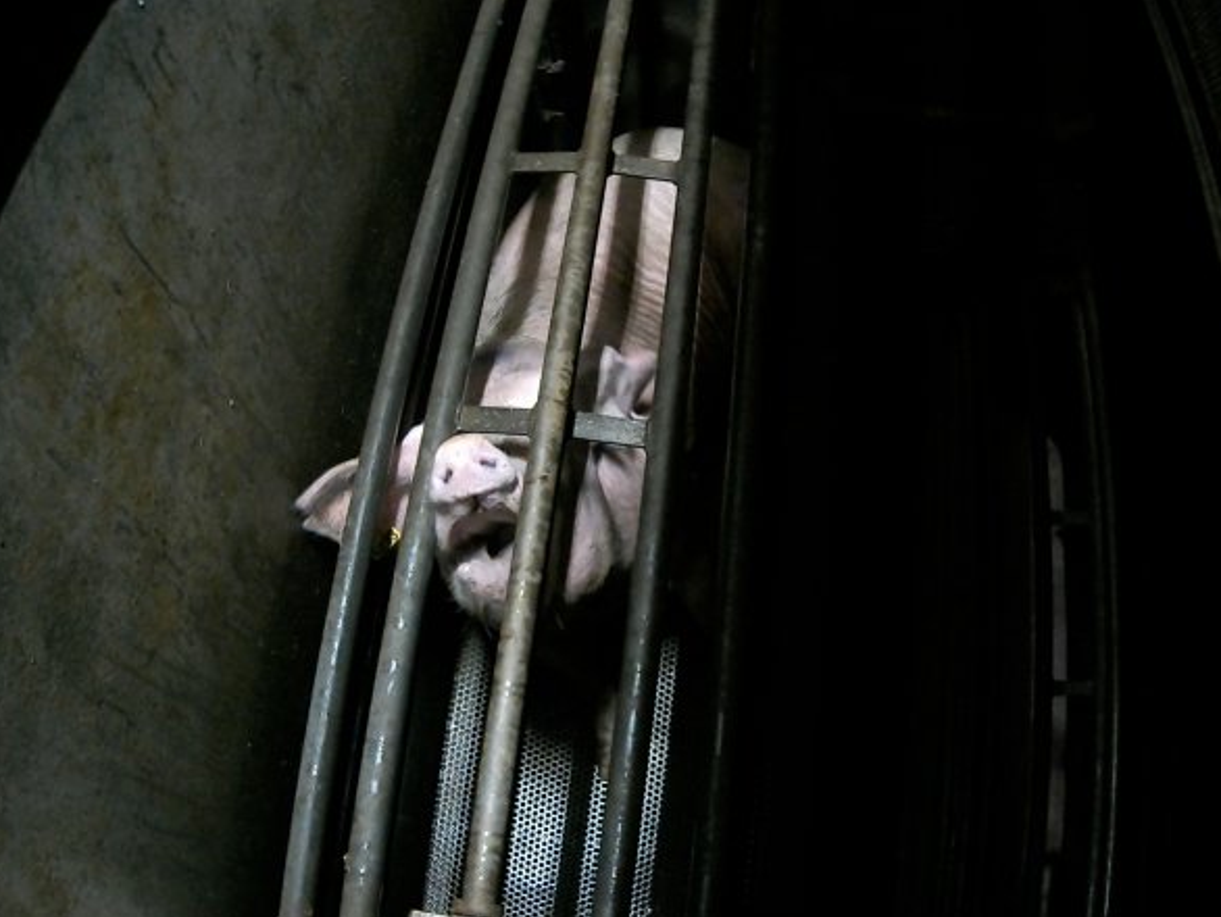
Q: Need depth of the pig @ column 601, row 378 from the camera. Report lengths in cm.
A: Approximately 161cm.
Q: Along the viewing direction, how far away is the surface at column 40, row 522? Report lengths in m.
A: It's roughly 1.27m from the lens.
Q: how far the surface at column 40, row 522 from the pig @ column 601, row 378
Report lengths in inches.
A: Just about 28in.
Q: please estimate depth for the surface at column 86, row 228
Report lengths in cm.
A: The depth is 130cm.
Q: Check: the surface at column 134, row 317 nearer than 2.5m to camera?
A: Yes.
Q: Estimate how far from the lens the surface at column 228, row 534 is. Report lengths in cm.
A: Roughly 158cm from the viewpoint.
